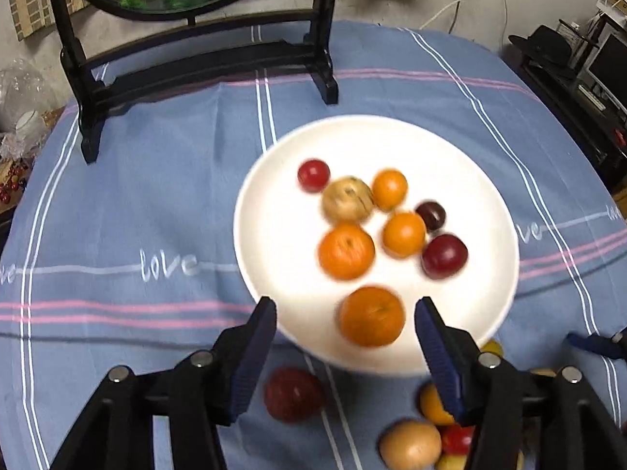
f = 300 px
What distance separates the red apple seen at (293, 393) from the orange seen at (372, 316)? roughly 73 millimetres
Quick one: depth of the red apple? roughly 165 millimetres
How much is the width of the orange? roughly 50 millimetres
What is the depth value of the orange? roughly 190 millimetres
What distance is there between the black wooden stand seen at (199, 58) and the white plate seen at (271, 219)? roughly 257 millimetres
